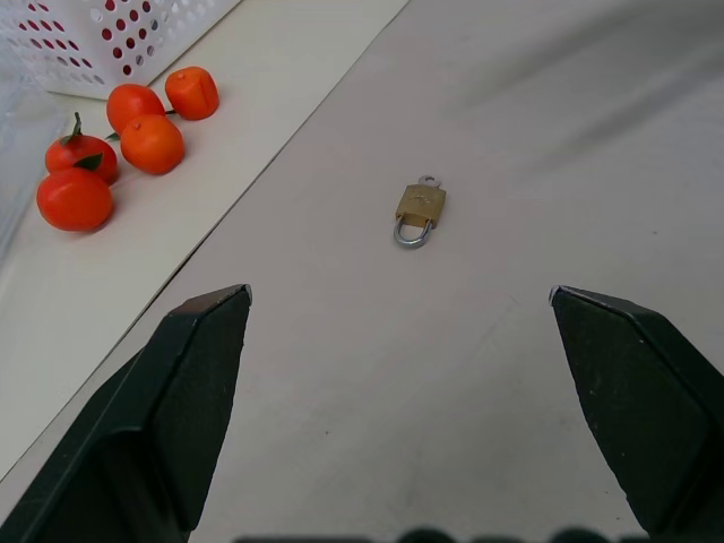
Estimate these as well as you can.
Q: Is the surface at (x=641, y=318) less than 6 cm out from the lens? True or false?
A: False.
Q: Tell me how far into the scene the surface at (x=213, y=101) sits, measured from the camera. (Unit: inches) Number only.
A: 13.7
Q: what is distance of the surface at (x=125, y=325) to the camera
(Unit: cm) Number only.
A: 24.6
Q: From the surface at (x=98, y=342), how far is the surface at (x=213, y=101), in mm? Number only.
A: 205
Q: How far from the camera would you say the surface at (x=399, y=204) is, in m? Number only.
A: 0.248
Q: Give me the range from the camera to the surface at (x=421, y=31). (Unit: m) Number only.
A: 0.364
